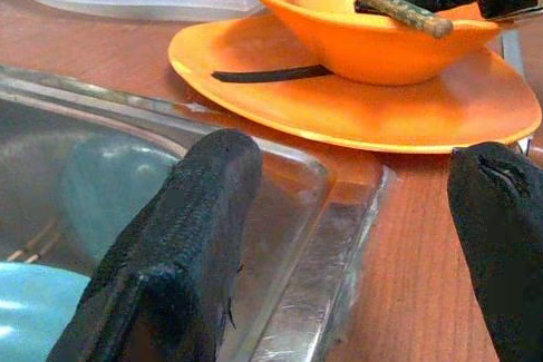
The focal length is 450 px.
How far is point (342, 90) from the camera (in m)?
0.280
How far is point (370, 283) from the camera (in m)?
0.165
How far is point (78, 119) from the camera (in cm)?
25.6
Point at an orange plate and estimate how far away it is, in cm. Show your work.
Pixel: (478, 100)
Endpoints: (169, 59), (540, 116)
Span in pixels = sqrt((540 - 169)^2 + (116 - 59)^2) = 375 px
Actual span: about 21.9 cm
Depth = focal length * actual span / span in pixels = 450 * 21.9 / 375 = 26.3 cm
